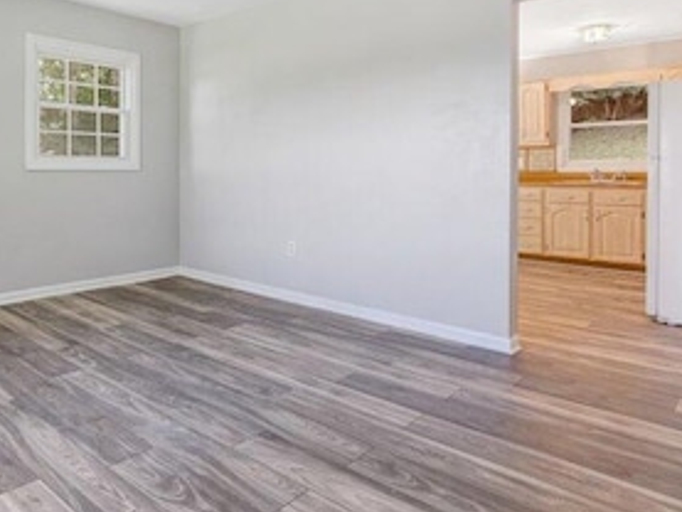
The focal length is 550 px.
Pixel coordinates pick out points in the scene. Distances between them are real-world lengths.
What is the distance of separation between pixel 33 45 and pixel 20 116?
22.9 inches

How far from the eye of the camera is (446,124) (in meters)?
3.55

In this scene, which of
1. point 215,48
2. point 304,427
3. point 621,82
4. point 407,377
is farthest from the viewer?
point 621,82

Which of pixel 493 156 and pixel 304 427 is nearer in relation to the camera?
pixel 304 427

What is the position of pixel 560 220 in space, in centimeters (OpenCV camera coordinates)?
(240, -49, 662)

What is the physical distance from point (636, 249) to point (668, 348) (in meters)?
2.80

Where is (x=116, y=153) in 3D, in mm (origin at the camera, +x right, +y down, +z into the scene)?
(-2095, -968, 4791)

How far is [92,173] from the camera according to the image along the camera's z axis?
4541mm

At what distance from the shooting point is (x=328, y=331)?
149 inches

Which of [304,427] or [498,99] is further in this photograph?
[498,99]

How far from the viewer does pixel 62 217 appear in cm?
436

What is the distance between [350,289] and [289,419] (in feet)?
5.81

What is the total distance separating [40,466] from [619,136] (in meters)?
7.04

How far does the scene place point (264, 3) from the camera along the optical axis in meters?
4.35

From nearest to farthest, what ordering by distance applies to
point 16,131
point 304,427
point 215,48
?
point 304,427
point 16,131
point 215,48

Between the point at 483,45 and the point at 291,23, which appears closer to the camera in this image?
the point at 483,45

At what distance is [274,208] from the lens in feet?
14.9

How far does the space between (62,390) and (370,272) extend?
2.16 metres

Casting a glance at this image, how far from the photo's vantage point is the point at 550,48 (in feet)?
21.1

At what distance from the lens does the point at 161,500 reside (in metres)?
1.86

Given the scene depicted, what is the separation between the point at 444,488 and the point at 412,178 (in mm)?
2159

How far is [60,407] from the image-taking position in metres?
2.47

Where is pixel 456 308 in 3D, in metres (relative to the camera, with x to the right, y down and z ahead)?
(0.69, 0.28, 3.69)
